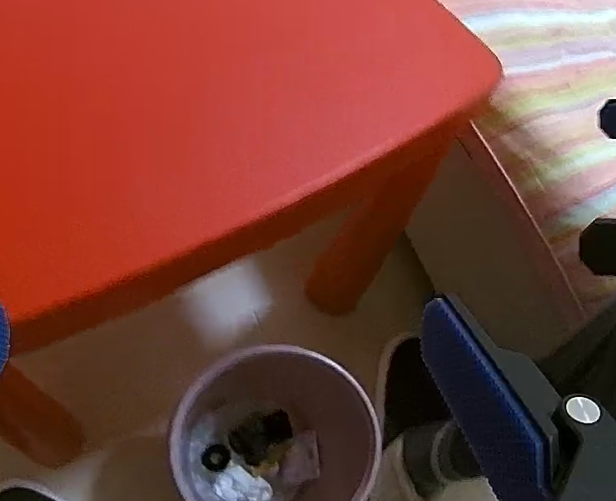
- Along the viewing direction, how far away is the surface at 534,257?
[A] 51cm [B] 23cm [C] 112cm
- A
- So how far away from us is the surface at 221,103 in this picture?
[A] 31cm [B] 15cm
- A
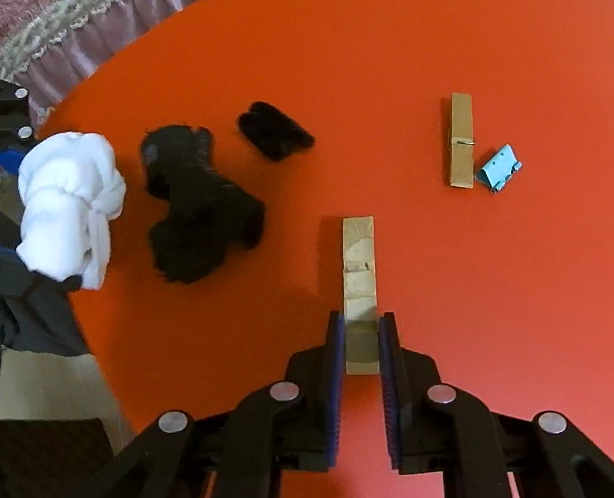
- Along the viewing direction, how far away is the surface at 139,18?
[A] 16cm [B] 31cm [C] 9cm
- B
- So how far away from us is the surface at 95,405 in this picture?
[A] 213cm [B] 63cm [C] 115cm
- B
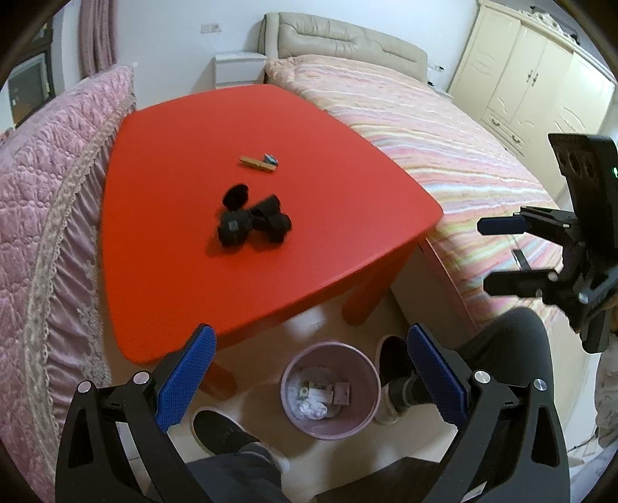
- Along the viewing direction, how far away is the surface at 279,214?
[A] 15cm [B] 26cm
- B
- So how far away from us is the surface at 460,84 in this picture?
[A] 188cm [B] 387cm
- A
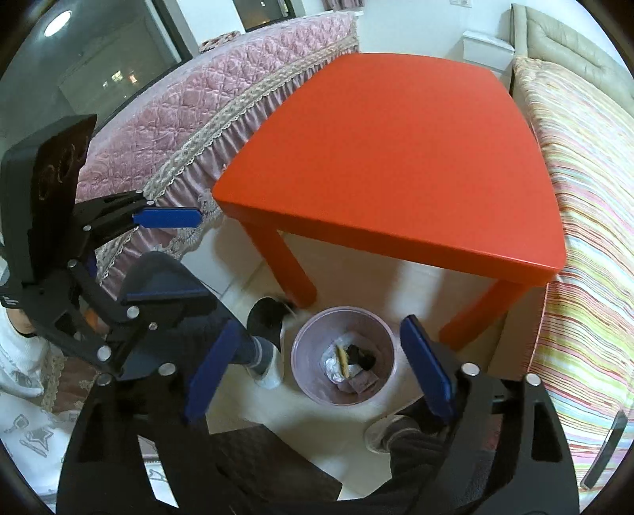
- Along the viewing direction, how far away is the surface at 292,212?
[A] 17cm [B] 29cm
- B
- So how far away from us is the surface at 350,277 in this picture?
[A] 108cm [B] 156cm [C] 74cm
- C
